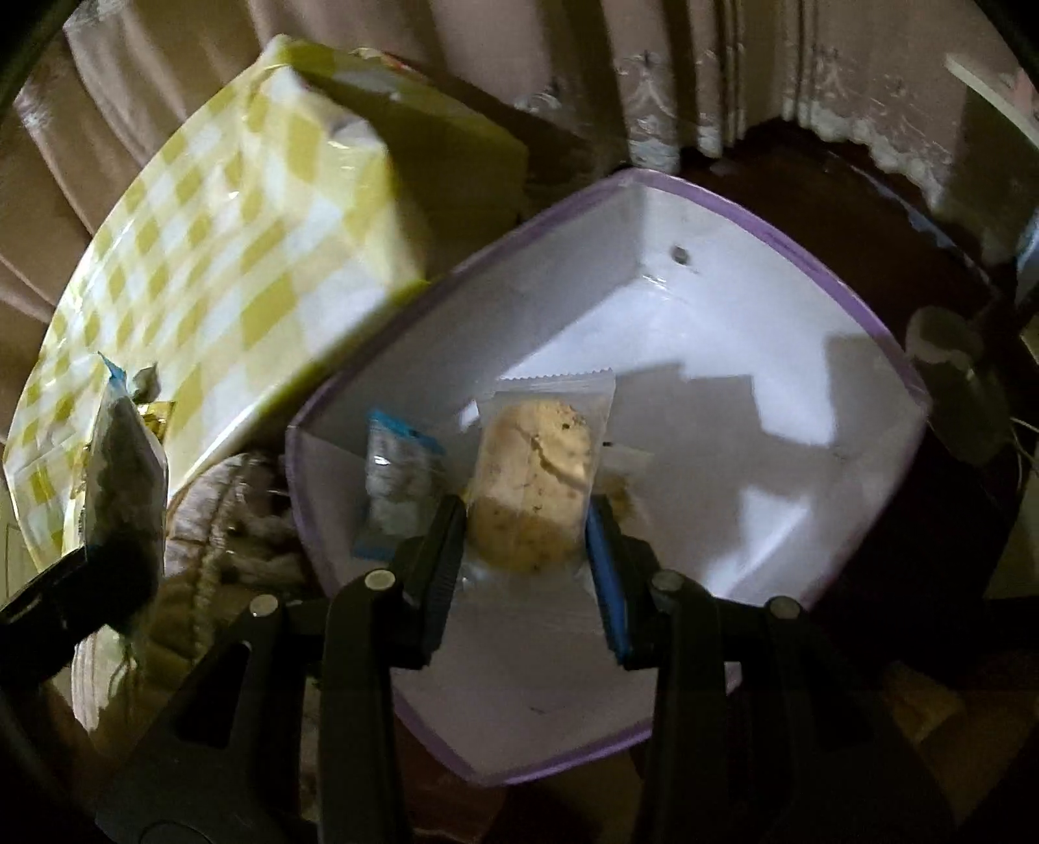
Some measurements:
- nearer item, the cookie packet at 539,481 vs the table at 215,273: cookie packet
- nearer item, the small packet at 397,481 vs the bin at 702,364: small packet
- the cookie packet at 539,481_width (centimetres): 3.8
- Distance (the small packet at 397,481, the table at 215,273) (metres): 0.316
